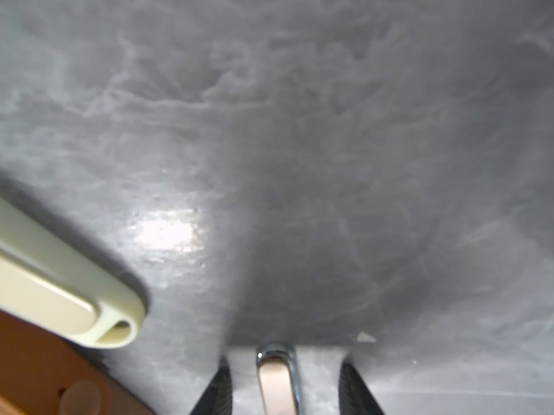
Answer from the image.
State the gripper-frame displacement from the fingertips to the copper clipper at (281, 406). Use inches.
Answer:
right 0.1 in; down 0.1 in; back 0.2 in
